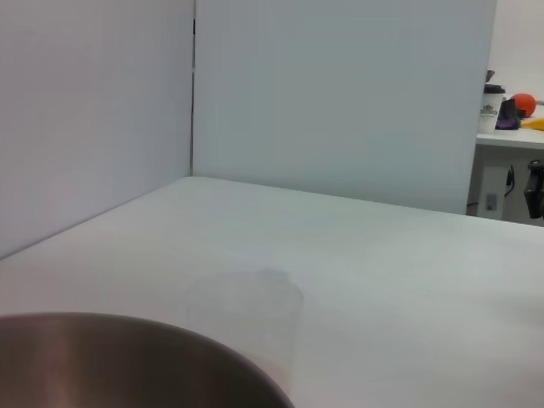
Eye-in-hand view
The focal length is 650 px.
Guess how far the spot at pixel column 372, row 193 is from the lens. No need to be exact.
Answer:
About 88 centimeters
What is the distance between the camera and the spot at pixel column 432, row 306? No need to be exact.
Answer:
About 56 centimeters
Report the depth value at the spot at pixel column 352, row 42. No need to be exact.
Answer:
About 83 centimeters
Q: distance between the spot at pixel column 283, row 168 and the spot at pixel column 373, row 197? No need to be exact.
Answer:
About 13 centimeters
